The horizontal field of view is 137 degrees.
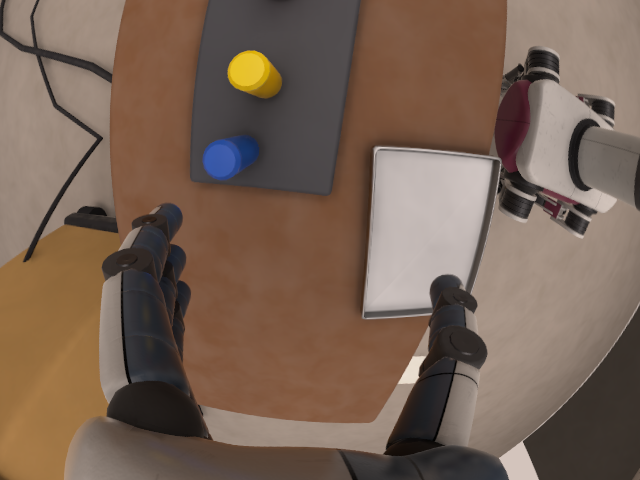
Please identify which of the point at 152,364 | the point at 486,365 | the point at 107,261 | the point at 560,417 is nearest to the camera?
the point at 152,364

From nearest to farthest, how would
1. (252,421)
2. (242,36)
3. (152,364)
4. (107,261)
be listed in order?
(152,364) < (107,261) < (242,36) < (252,421)

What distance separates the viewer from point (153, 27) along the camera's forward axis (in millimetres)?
159

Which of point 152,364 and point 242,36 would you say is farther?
point 242,36

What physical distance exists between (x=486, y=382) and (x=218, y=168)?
2.45 meters

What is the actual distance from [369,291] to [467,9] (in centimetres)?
30.7

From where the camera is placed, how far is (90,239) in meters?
0.77

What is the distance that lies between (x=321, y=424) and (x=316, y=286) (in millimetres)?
2161

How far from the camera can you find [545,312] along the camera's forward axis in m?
1.39

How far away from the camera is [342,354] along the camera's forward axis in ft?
1.06

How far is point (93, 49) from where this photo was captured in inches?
27.77

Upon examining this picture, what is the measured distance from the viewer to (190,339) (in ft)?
1.03

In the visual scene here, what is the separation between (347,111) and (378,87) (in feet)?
0.11

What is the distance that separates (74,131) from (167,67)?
1.37 m

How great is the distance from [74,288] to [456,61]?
94.4 centimetres

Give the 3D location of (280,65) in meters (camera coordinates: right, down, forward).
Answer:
(-0.031, -0.138, 0.178)

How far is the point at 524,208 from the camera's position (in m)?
0.55

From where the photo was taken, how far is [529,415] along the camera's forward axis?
7.446ft

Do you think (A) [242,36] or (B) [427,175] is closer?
(A) [242,36]

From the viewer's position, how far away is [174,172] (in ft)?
0.73

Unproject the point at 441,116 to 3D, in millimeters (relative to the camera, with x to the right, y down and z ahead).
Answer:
(108, -110, 203)

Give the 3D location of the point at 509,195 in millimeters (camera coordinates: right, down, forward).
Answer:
(496, -116, 571)

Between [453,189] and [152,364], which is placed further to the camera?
[453,189]
